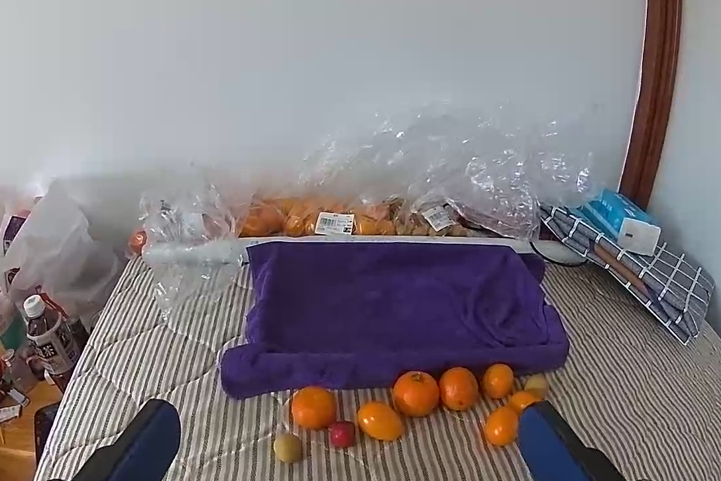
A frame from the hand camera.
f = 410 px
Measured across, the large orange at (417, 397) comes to 4.2 cm.
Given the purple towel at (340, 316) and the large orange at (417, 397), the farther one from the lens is the purple towel.
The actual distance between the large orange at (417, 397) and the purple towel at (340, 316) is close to 15.2 cm.
